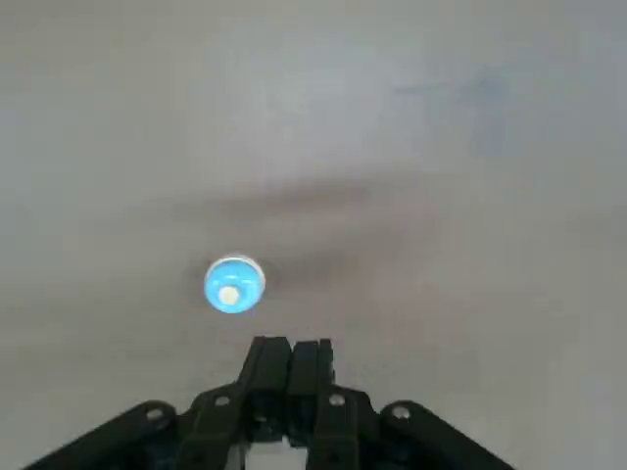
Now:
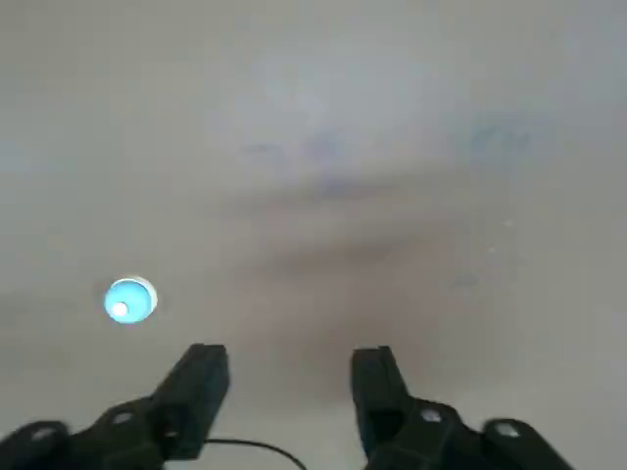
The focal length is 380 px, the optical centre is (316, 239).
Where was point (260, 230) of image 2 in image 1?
[400, 195]
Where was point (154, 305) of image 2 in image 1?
[263, 287]
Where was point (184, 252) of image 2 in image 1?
[305, 223]
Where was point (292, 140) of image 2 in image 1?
[450, 82]
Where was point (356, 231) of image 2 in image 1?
[514, 196]
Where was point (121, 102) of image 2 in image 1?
[240, 29]
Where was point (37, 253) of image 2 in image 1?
[117, 226]
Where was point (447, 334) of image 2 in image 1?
[605, 318]
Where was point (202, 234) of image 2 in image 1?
[329, 200]
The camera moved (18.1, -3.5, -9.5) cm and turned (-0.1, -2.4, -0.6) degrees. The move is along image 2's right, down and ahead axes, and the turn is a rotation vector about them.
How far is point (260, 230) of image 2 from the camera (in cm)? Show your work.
In image 1: (400, 195)
Lens distortion: small
Without the rotation = (400, 195) rotated by (0.1, 2.4, 0.6) degrees = (417, 195)
Disparity in x = 417 - 260 = 157 px
Pixels from centre = 417 - 316 = 101 px
Depth = (focal length * move right - pixels from centre * move ahead) / disparity = (380 * 18.1 - 101 * (-9.5)) / 157 = (6878 - (-959.5)) / 157 = 7837.5 / 157 = 49.9 cm
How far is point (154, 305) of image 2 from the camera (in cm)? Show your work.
In image 1: (263, 287)
Lens distortion: small
Without the rotation = (263, 287) rotated by (0.1, 2.4, 0.6) degrees = (279, 286)
Disparity in x = 279 - 154 = 125 px
Pixels from centre = 279 - 316 = -37 px
Depth = (focal length * move right - pixels from centre * move ahead) / disparity = (380 * 18.1 - (-37) * (-9.5)) / 125 = (6878 - 351.5) / 125 = 6526.5 / 125 = 52.2 cm
